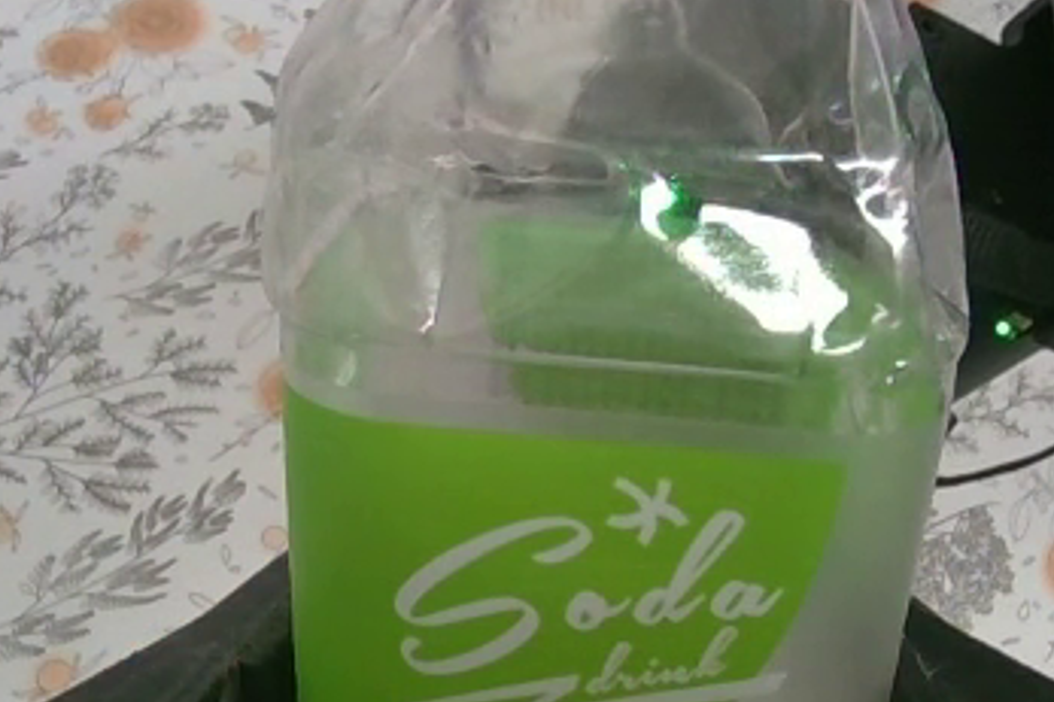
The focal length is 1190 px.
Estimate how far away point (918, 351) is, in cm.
8.6
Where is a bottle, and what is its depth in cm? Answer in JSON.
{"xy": [612, 247], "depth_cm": 8.0}
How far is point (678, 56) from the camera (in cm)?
8.5
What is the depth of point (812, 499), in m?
0.08
